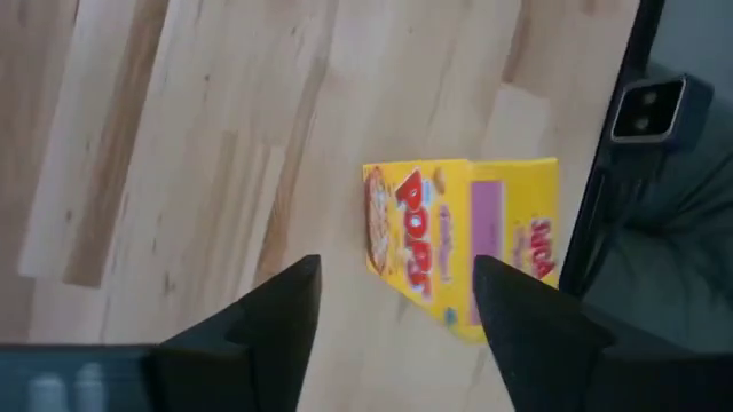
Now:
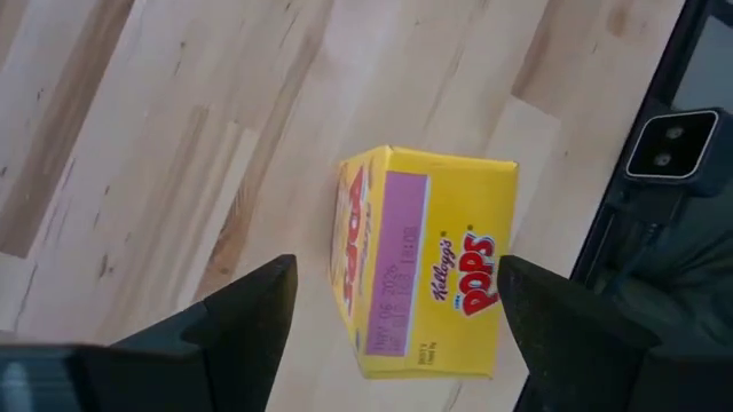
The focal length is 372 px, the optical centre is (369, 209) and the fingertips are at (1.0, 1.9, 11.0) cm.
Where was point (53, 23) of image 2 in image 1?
[91, 75]
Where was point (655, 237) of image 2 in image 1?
[642, 192]
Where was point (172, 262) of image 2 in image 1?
[225, 274]
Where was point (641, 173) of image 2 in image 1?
[625, 135]
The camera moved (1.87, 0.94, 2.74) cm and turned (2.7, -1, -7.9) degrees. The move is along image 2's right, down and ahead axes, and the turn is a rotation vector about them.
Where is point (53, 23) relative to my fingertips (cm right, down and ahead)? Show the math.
Match in image 1: (91, 75)
Lens distortion: small
Corrected for the turn = (91, 75) rotated by (-2.7, 1, 7.9) degrees = (125, 61)
Shift in x = 125 - 53 = 72 px
Pixels from centre = 125 - 369 = -244 px
Depth = (focal length × move right - pixels from centre × move ahead) / shift = (372 × 1.87 - (-244) × 2.74) / 72 = (695.64 - (-668.56)) / 72 = 1364.2 / 72 = 18.9 cm
Right of the camera ≈ -16.2 cm
Down from the camera ≈ -9.6 cm
From the fingertips = (right, down, depth) - fingertips = (-16.2, -9.6, 18.9) - (1.0, 1.9, 11.0) = (-17.2, -11.5, 7.9) cm
Would the fingertips close on that exact spot? no
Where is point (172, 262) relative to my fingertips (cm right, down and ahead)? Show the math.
Match in image 1: (225, 274)
Lens distortion: small
Corrected for the turn = (225, 274) rotated by (-2.7, 1, 7.9) degrees = (223, 272)
Shift in x = 223 - 172 = 51 px
Pixels from centre = 223 - 369 = -146 px
Depth = (focal length × move right - pixels from centre × move ahead) / shift = (372 × 1.87 - (-146) × 2.74) / 51 = (695.64 - (-400.04)) / 51 = 1095.68 / 51 = 21.5 cm
Right of the camera = (x - centre x) × depth / focal length = (172 - 369) × 21.5 / 372 = -11.4 cm
Down from the camera = (y - centre y) × depth / focal length = (262 - 209) × 21.5 / 372 = 3.1 cm
From the fingertips = (right, down, depth) - fingertips = (-11.4, 3.1, 21.5) - (1.0, 1.9, 11.0) = (-12.4, 1.2, 10.5) cm
Would the fingertips close on that exact spot? no
